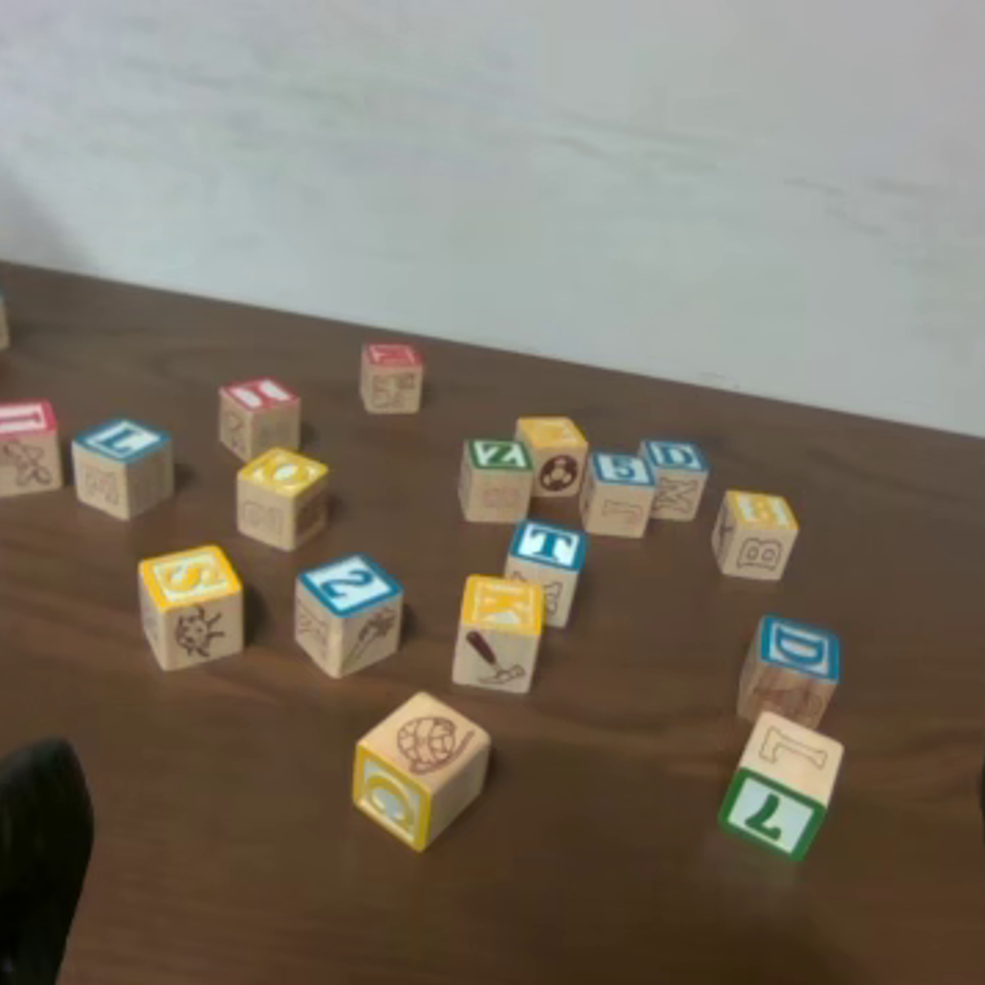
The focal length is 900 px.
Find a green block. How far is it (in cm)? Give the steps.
Position in the image: (771, 815)
Edge pixels: (726, 795), (814, 835)
Apparent size = sqrt((814 - 726)^2 + (835 - 795)^2) = 97 px
True size ≈ 3.0 cm
Distance = focal length * true size / apparent size = 900 * 3.0 / 97 = 27.8 cm
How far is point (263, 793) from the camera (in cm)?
28.5
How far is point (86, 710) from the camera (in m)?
0.30
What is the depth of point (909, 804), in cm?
32.9
